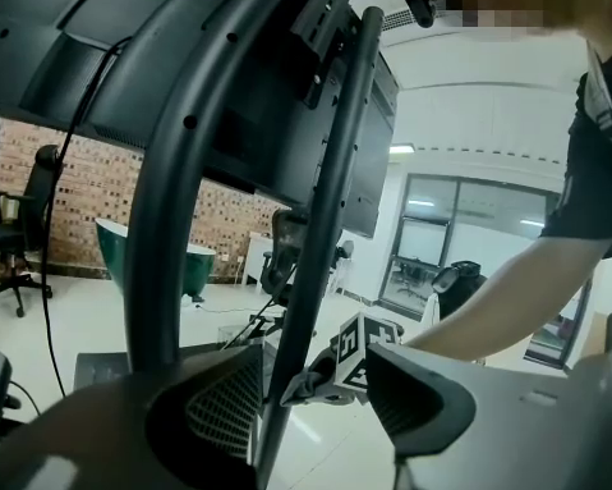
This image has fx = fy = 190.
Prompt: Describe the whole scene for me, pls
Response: A wide-angle gripper view of a bright office, with two ribbed gripper jaws in front of a stand made of dark tubes that carries a large dark screen or panel. A person's bare arm reaches in from the right, near a cube with black and white markings. Behind are office chairs, a brick-patterned wall, a green tub-shaped object with a white rim, and glass windows or doors.

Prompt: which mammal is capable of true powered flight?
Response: The bat

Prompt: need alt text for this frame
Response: A gripper's jaws close in on a dark tubular stand in an office while a person's arm reaches in from the right.

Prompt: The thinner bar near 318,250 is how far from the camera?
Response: In this image, the depth of the thinner bar near 318,250 is roughly 0.276 m.

